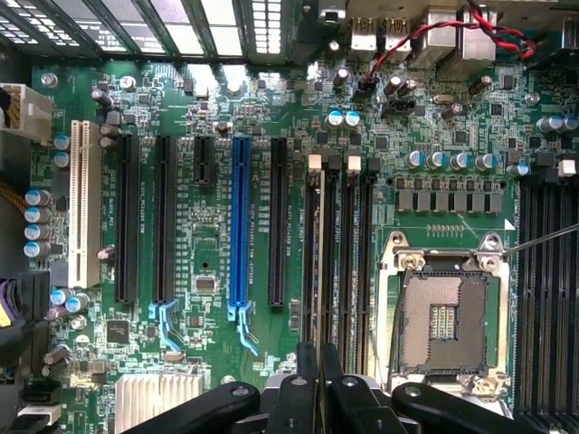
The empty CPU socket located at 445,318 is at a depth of 0.20 metres.
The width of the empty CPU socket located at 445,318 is 0.05 metres.
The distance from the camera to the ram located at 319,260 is 0.20 metres.
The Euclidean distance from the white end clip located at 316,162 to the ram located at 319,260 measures 0.05 metres.
